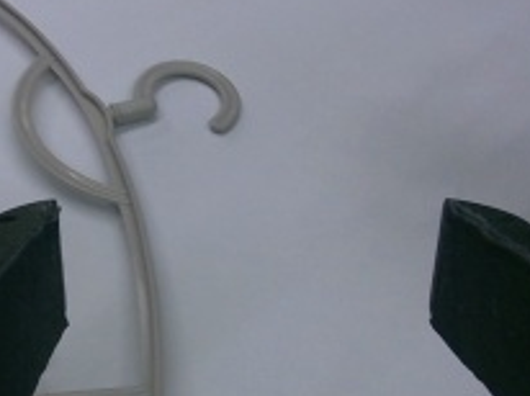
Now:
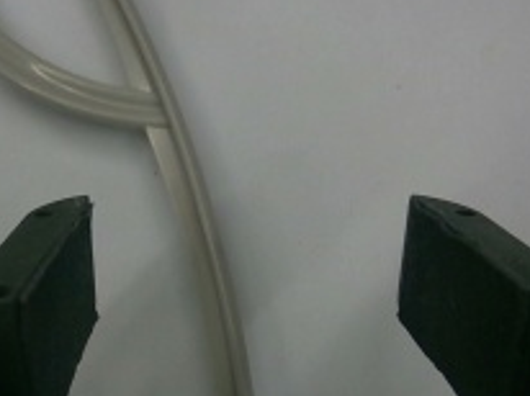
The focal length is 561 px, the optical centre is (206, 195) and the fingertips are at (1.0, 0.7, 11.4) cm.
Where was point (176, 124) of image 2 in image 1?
[135, 205]
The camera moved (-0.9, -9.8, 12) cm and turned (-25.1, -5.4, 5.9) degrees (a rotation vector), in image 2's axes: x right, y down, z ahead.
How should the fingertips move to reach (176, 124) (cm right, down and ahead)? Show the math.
In image 1: (135, 205)
Lens distortion: small
Corrected for the turn = (135, 205) rotated by (25.1, 5.4, -5.9) degrees = (173, -49)
Parallax in y = -49 - 124 = -173 px
Pixels from centre = -49 - 195 = -244 px
Depth = (focal length * move down - pixels from centre * move ahead) / parallax = (561 * (-9.8) - (-244) * 12) / (-173) = (-5497.8 - (-2928)) / (-173) = -2569.8 / (-173) = 14.9 cm
Right of the camera = (x - centre x) * depth / focal length = (176 - 206) * 14.9 / 561 = -0.8 cm
Down from the camera = (y - centre y) * depth / focal length = (124 - 195) * 14.9 / 561 = -1.9 cm
Offset = (right, down, depth) - fingertips = (-0.8, -1.9, 14.9) - (1.0, 0.7, 11.4) = (-1.8, -2.6, 3.5) cm
Between the fingers? no
